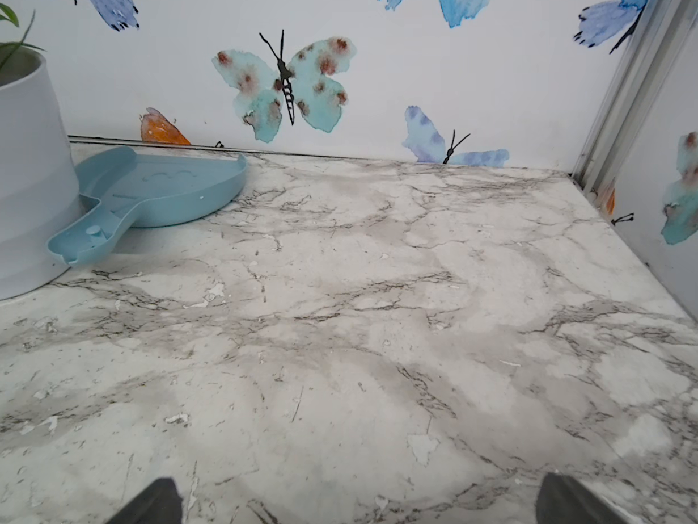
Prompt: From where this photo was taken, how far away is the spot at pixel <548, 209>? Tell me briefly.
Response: Close to 0.384 meters.

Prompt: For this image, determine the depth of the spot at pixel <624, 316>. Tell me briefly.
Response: About 0.274 meters.

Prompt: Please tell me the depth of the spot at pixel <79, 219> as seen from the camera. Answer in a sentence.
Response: I'd estimate 0.262 meters.

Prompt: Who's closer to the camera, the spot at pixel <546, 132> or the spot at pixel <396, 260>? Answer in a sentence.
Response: The spot at pixel <396, 260> is in front.

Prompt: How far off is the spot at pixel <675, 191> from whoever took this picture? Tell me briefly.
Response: 0.376 meters, roughly.

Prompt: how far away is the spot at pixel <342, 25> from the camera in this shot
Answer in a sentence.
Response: I'd say 0.406 meters.

